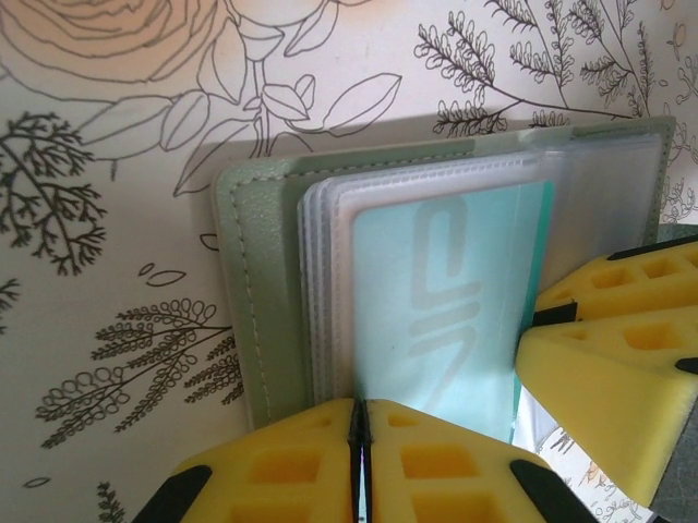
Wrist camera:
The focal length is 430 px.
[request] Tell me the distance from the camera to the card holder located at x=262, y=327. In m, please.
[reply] 0.08 metres
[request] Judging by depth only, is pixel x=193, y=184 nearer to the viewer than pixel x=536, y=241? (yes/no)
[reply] yes
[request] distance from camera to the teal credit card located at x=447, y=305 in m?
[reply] 0.10 metres
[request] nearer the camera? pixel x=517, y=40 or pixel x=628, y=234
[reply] pixel x=517, y=40
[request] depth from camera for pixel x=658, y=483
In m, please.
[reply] 0.09 metres
